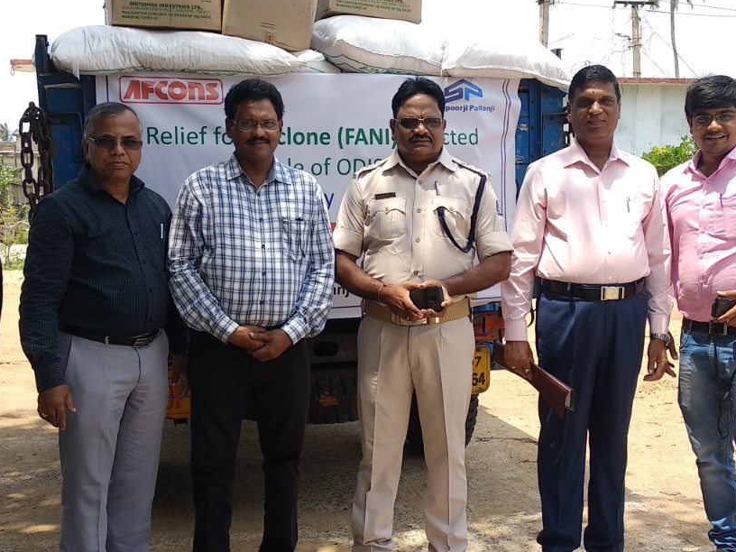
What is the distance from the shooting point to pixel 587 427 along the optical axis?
354 centimetres

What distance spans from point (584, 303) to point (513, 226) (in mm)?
415

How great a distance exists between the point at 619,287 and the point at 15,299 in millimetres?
10658

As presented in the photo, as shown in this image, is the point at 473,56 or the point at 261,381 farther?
the point at 473,56

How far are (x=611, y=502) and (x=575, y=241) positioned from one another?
1032mm

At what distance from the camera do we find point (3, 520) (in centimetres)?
453

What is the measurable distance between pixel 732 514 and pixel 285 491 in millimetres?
1722

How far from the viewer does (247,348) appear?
312cm

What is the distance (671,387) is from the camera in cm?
704

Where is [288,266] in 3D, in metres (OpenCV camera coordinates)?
(-0.27, -0.03, 3.24)

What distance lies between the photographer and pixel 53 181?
418 centimetres

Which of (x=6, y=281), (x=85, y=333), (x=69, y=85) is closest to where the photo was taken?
(x=85, y=333)

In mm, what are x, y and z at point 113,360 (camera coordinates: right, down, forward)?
(-821, 273, 3111)

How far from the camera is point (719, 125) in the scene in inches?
132

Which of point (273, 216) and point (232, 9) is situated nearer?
point (273, 216)

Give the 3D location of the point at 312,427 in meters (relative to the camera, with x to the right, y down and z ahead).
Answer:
(-0.35, 0.99, 6.13)

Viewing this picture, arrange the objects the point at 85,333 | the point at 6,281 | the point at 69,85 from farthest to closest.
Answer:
1. the point at 6,281
2. the point at 69,85
3. the point at 85,333

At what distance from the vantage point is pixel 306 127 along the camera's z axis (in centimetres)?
434

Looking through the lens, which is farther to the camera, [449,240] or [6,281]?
[6,281]

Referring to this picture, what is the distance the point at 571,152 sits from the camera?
3503 mm

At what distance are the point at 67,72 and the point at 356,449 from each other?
271 centimetres

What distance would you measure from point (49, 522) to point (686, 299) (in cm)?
306

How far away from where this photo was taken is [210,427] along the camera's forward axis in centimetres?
325
